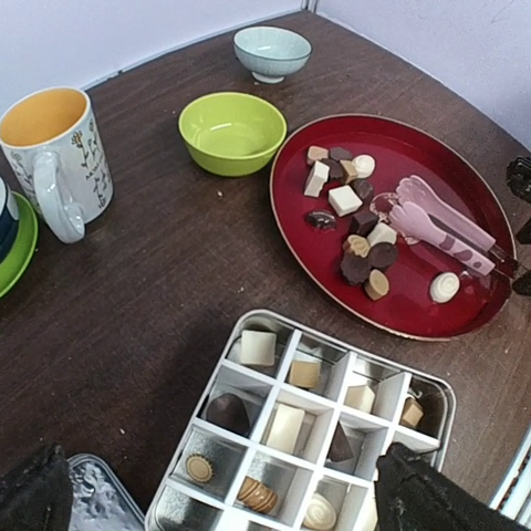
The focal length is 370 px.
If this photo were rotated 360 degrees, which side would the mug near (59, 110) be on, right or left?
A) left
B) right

A) left

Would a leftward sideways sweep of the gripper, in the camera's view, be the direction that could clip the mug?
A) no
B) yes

B) yes

